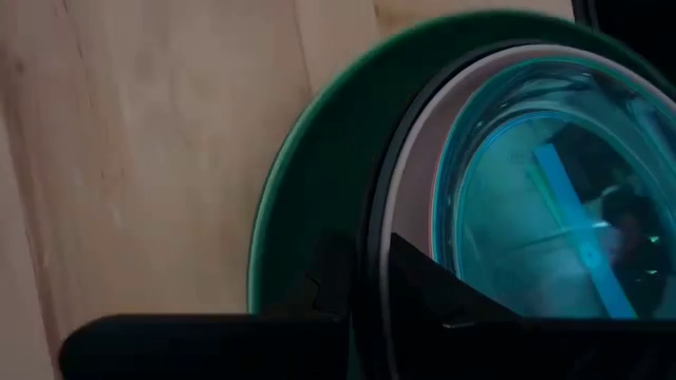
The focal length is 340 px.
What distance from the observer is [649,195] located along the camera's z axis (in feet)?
0.527

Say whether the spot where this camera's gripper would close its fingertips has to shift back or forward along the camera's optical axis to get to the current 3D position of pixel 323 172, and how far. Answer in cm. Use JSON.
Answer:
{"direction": "forward", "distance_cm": 4.2}

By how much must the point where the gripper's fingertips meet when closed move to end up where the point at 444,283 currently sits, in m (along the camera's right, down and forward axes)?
(0.011, 0.000, -0.039)

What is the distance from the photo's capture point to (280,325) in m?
0.035

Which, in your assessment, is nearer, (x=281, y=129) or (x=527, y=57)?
(x=527, y=57)

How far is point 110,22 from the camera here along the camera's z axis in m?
0.160

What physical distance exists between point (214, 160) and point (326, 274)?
0.389 ft

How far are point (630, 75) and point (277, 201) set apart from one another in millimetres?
165

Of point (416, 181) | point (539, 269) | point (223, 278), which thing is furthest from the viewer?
point (223, 278)

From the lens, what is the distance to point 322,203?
5.87 inches

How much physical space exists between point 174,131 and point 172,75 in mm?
28

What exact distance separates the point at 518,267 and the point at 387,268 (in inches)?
3.29

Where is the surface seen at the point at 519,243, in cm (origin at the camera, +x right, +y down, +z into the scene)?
(7.6, 2.1, 14.5)

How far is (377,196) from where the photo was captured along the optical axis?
4.27 inches

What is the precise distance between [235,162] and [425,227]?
10.2cm

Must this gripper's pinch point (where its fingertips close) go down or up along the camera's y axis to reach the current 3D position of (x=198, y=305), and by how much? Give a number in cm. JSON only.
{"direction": "down", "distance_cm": 3.6}

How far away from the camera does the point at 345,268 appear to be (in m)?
0.078

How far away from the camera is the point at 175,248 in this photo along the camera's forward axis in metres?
0.164

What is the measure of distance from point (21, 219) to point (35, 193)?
1.2 cm

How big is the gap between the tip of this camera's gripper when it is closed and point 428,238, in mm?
26

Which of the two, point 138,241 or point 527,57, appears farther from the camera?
point 138,241

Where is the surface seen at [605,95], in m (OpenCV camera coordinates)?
(0.120, -0.044, 0.153)

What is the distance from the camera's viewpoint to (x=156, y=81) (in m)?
0.165

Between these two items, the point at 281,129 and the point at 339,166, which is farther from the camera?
the point at 281,129

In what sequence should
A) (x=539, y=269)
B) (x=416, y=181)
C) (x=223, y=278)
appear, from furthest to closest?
(x=223, y=278)
(x=539, y=269)
(x=416, y=181)

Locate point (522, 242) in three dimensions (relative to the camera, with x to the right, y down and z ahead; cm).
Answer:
(7.8, 2.1, 14.5)

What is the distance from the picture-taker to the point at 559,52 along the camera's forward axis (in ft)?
0.465
